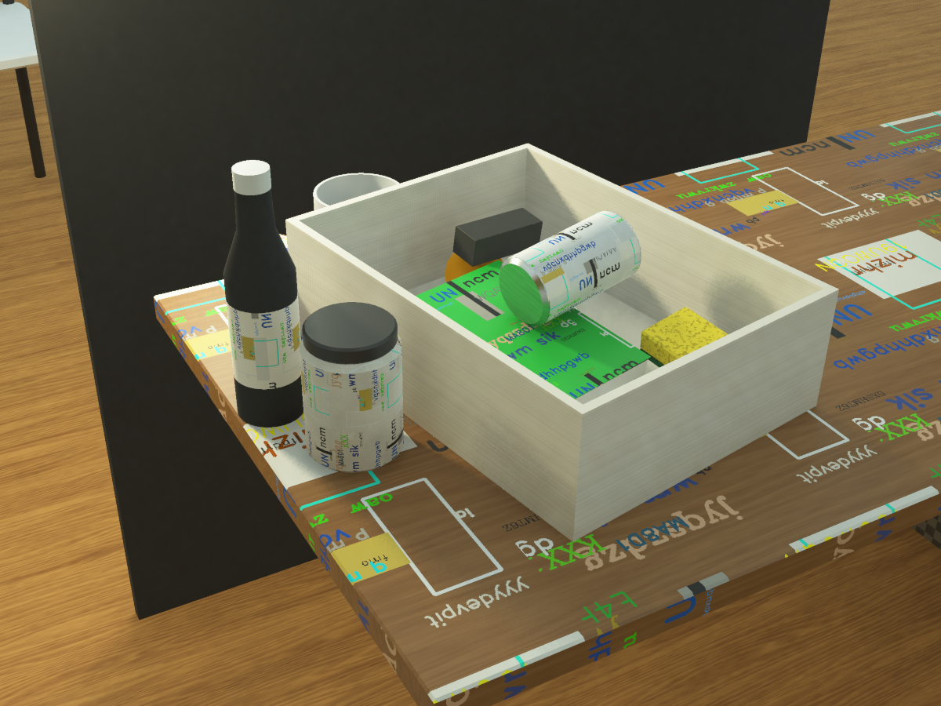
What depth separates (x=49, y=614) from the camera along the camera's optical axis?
192.6 cm

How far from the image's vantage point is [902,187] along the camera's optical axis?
153.0 cm

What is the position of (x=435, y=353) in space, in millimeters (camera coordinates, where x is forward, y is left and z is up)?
(1028, 29, 0)

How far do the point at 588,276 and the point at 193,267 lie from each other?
2.451ft

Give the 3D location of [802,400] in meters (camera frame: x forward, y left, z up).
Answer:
(1.102, -0.294, -0.042)

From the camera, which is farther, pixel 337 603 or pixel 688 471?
pixel 337 603

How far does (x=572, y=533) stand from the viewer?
3.145 ft

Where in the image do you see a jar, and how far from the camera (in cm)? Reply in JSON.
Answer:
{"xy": [352, 387], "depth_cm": 98.0}

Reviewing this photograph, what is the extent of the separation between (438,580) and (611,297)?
453 millimetres

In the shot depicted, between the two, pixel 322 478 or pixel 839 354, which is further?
pixel 839 354

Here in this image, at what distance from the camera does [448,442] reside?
1.059 metres

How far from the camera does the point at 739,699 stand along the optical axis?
180.0 cm

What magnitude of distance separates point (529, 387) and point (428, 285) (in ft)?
1.252

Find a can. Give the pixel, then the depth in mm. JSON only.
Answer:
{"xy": [569, 267], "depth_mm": 1090}

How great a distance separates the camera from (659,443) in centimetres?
98.0

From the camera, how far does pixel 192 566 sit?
192.0cm

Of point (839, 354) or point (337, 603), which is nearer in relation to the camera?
point (839, 354)

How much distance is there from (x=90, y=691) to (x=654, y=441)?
1152mm

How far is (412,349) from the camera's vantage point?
1.056 metres
